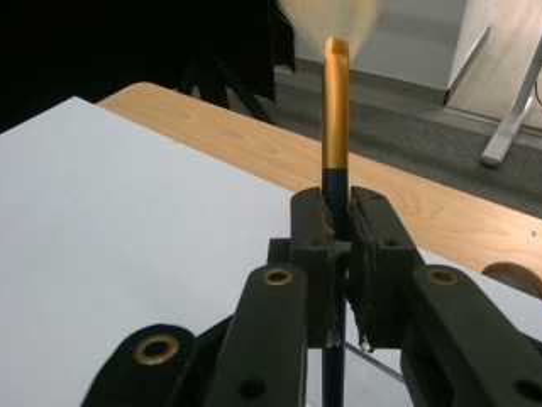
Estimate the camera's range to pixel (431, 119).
146.4cm
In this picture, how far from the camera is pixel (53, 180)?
37.9cm
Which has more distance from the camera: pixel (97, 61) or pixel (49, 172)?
pixel (97, 61)
